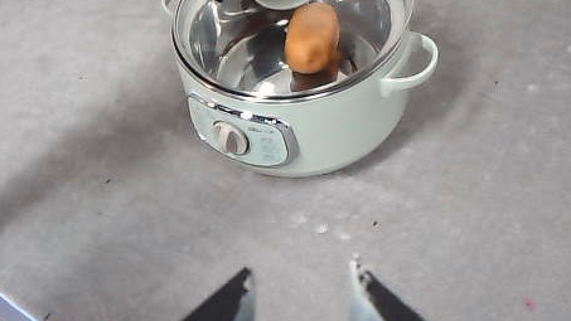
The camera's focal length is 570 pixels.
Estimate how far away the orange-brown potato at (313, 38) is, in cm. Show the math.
Real size ≈ 5.3 cm
Endpoints: (286, 38), (337, 38)
Apparent size = 337 − 286 = 51 px
Distance from the camera = focal length × real size / apparent size = 570 × 5.3 / 51 = 59.2 cm
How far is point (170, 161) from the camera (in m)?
0.639
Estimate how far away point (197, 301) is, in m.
0.540
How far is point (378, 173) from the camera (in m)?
0.605
